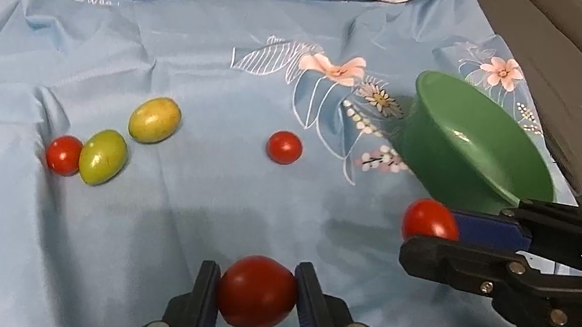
At a constant speed, which of the red tomato at pixel (256, 291) or the green fruit at pixel (102, 157) would the camera reach sooner if heading straight for it?
Answer: the red tomato
Were both items moved onto the same ray from the camera without changing their distances, which would be the occluder, the red tomato at pixel (256, 291) or the yellow-green fruit at pixel (156, 118)?
Answer: the red tomato
